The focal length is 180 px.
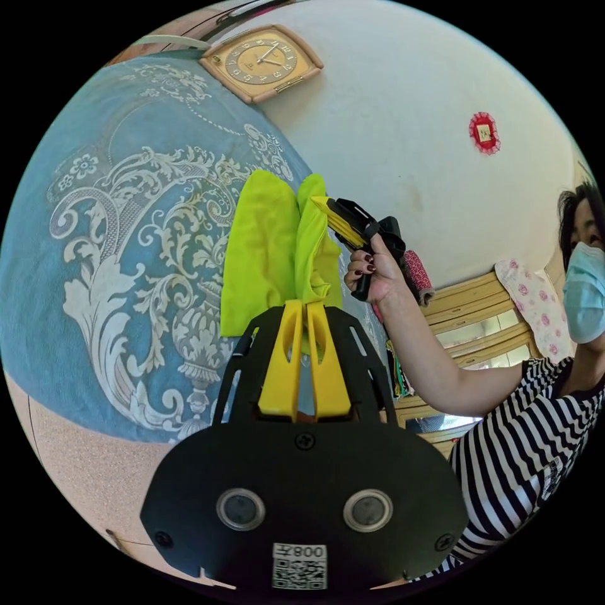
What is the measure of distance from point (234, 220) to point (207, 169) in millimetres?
105

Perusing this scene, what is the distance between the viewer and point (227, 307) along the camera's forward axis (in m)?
0.188

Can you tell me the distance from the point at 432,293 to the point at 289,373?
1.152 metres

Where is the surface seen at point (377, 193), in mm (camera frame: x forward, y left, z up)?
(834, -403, 641)

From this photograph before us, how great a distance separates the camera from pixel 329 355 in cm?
8.4

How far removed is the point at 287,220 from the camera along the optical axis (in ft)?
1.060

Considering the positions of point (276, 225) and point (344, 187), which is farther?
point (344, 187)

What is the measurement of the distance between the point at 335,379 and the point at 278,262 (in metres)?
0.239

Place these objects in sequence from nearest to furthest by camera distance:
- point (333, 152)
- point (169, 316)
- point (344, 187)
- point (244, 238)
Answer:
point (169, 316)
point (244, 238)
point (333, 152)
point (344, 187)

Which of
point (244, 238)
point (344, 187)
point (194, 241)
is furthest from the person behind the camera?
point (344, 187)

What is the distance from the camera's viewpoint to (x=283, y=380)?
7.3cm

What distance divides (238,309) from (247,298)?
0.019 meters

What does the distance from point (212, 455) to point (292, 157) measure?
84.1 cm

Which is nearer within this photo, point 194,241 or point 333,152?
point 194,241

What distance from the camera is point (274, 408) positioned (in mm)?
62

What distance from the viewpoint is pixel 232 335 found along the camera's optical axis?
18.8cm

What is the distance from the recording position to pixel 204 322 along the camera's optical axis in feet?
0.540

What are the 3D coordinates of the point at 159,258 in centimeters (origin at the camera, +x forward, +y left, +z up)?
(13.1, 14.0, 4.7)

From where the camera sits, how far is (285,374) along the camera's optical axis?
0.247ft

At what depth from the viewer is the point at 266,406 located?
6.3cm

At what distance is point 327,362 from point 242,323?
0.475ft

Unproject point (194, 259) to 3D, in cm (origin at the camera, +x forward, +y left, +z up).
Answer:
(17.0, 12.4, 5.3)

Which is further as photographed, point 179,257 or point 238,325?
point 238,325
